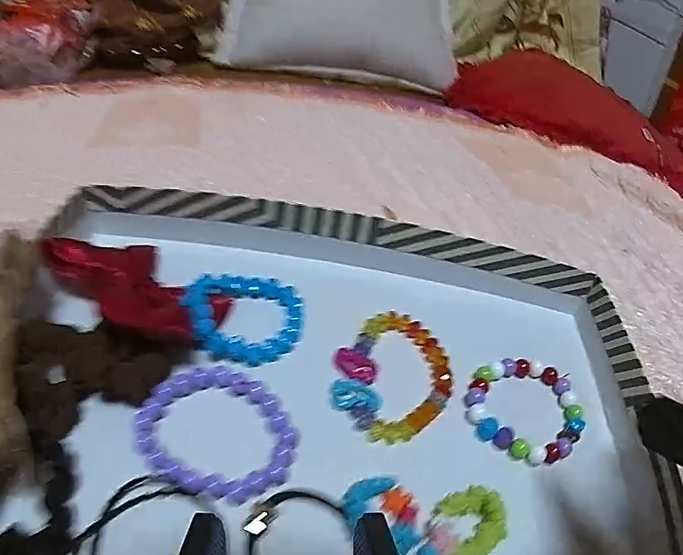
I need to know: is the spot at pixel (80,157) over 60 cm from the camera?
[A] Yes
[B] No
[B]
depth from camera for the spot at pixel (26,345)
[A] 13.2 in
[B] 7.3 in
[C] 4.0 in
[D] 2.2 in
[B]
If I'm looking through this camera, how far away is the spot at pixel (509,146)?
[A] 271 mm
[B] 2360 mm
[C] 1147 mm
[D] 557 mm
[D]
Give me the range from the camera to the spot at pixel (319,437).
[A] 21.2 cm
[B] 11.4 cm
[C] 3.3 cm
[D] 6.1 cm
[A]
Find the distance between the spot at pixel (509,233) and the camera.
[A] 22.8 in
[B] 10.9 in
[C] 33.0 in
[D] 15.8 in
[D]
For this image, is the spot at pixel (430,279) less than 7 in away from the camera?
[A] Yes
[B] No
[B]
